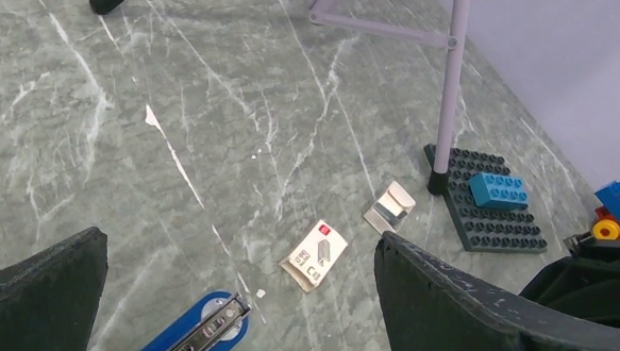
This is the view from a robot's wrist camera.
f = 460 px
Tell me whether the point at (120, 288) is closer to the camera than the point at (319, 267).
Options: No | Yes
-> Yes
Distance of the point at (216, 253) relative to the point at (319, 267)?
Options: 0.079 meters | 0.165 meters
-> 0.079 meters
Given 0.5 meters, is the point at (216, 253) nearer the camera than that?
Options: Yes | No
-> Yes
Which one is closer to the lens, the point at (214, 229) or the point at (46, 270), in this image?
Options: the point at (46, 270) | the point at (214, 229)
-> the point at (46, 270)
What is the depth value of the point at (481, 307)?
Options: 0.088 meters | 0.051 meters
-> 0.088 meters
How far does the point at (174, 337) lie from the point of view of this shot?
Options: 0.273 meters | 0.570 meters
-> 0.273 meters
